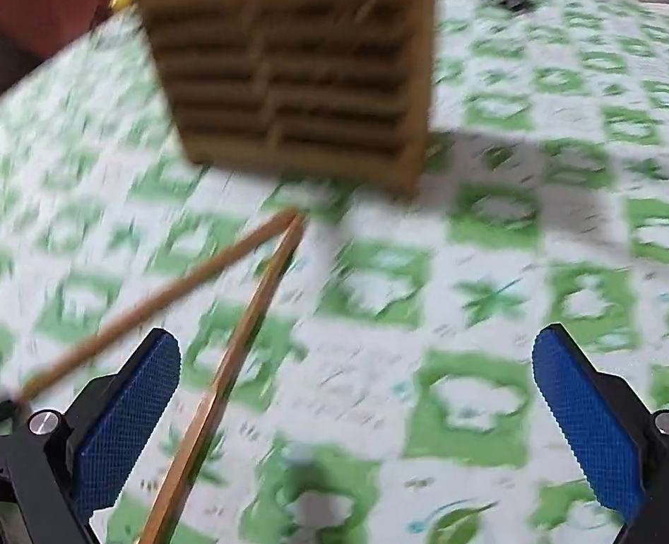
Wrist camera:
- How far away from the viewer does the surface at (149, 161) sit?
- 261 millimeters
- Order the surface at (521, 359) and the surface at (607, 101) by distance to the camera: which is closest?
- the surface at (521, 359)
- Can you tell how far the surface at (8, 329) is from the camera?
- 189 millimeters
